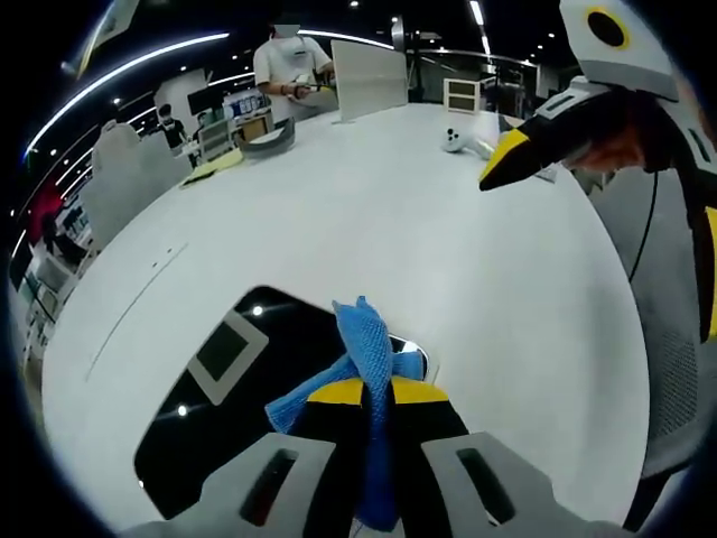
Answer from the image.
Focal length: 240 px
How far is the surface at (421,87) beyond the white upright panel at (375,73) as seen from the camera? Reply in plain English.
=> The surface at (421,87) is 62.3 cm farther back.
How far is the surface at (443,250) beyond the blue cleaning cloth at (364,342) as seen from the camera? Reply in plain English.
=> The surface at (443,250) is 9.5 cm farther back.
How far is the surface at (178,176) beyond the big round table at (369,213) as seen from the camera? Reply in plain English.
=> The surface at (178,176) is 169.8 cm farther back.
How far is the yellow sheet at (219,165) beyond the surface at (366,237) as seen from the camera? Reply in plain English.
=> The yellow sheet at (219,165) is 36.5 cm farther back.
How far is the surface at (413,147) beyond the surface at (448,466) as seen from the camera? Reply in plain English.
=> The surface at (413,147) is 40.1 cm farther back.
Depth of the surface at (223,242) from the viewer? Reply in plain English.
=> Depth: 26.0 cm.
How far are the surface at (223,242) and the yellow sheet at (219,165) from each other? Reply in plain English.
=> Roughly 55.7 cm.
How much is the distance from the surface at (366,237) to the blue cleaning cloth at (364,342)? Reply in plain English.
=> 13.8 cm or so.
